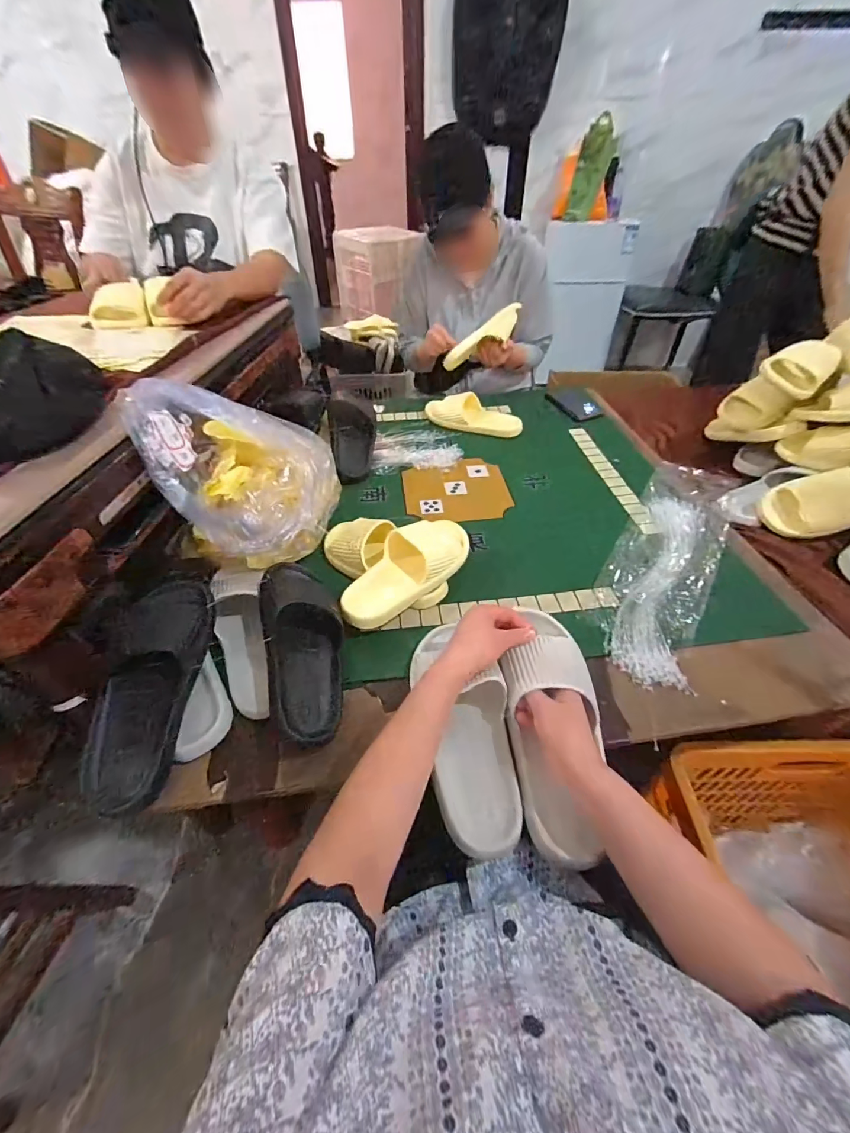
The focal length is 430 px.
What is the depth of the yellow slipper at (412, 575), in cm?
66.6
